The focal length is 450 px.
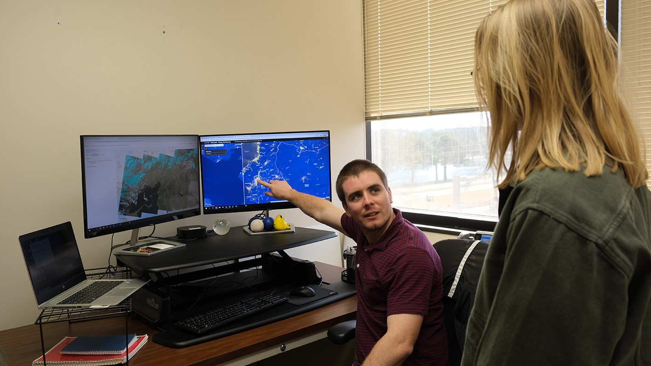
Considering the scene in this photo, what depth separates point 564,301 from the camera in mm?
562

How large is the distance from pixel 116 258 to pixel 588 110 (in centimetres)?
185

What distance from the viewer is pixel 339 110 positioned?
3.01m

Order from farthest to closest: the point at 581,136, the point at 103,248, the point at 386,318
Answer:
the point at 103,248, the point at 386,318, the point at 581,136

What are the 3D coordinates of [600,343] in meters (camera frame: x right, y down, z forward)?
(0.35, 0.20, 0.56)

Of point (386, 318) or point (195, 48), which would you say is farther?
point (195, 48)

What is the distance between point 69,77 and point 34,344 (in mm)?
1114

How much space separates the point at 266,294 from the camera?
188 cm

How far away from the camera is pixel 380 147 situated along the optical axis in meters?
3.24

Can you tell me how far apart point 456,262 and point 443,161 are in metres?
1.46

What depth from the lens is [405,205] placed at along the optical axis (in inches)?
122

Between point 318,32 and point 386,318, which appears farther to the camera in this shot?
point 318,32

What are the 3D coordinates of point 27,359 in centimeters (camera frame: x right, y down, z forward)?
(-94, 56, 143)

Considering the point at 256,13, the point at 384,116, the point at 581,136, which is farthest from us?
the point at 384,116

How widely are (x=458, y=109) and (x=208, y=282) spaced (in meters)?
1.72

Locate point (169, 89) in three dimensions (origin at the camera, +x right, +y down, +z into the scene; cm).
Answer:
(-79, -47, 228)

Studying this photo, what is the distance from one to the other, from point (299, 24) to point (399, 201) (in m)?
1.35

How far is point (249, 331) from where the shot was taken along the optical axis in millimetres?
1577

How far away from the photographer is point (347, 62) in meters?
3.05

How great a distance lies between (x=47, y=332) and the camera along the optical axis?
5.46 ft

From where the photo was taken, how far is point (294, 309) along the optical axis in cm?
174

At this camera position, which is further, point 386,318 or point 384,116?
point 384,116

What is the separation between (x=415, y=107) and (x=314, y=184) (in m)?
1.03
